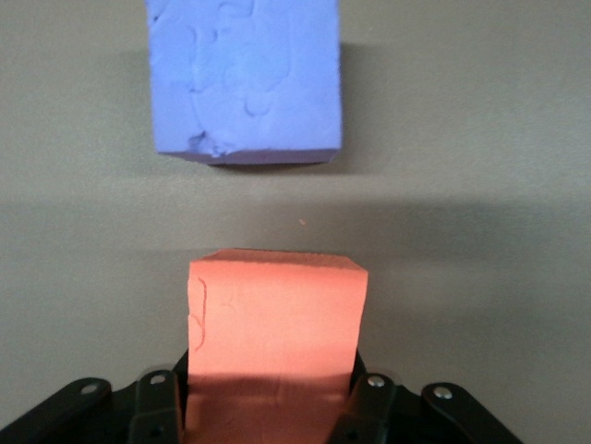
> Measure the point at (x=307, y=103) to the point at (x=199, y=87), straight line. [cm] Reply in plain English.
I get 3.5 centimeters.
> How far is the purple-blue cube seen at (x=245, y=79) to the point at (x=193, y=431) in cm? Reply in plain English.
Somewhere around 11.9 centimeters.
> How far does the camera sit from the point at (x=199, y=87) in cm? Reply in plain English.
Maybe 11.4 centimeters.
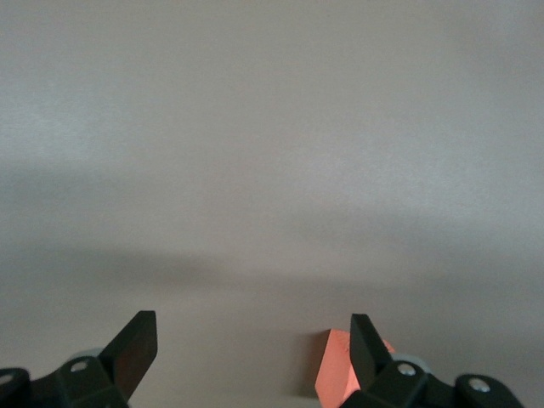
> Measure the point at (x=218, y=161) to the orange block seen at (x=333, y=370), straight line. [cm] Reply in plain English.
I get 21.7 centimeters.
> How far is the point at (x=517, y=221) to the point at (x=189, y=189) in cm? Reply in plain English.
Somewhere around 33.5 centimeters.
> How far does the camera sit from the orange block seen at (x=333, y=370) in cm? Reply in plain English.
Maybe 29.9 centimeters.
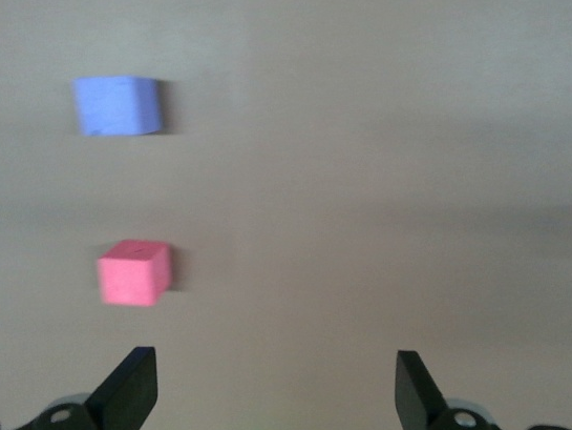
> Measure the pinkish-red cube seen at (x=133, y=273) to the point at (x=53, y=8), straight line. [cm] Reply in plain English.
I get 30.8 centimeters.
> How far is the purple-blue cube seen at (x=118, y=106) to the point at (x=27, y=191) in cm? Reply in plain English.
Somewhere around 20.2 centimeters.
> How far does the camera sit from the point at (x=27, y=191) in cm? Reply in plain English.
Maybe 52.6 centimeters.
